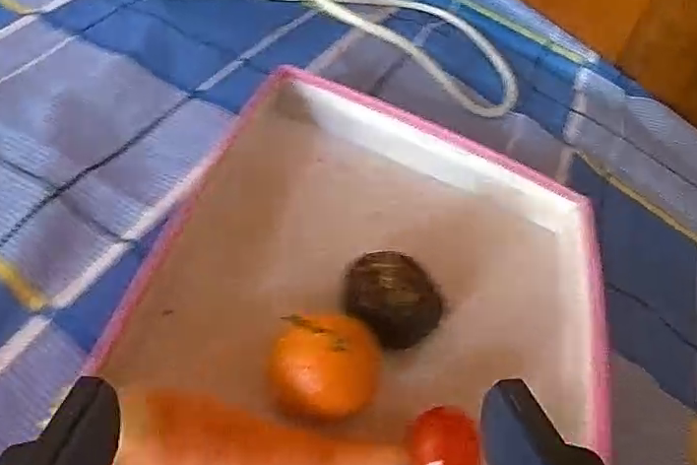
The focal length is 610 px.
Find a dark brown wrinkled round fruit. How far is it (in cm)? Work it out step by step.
Location: (388, 290)
Endpoints: (353, 261), (431, 332)
Size in pixels = √((431 − 353)² + (332 − 261)²) = 105 px
Physical size ≈ 4.4 cm
Depth = focal length × physical size ÷ size in pixels = 610 × 4.4 ÷ 105 = 25.6 cm
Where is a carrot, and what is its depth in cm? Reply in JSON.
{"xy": [191, 440], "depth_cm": 16.3}
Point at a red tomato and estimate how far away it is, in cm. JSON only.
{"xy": [442, 440], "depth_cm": 20.2}
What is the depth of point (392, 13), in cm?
46.5
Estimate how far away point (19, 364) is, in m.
0.199
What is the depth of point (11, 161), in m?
0.267
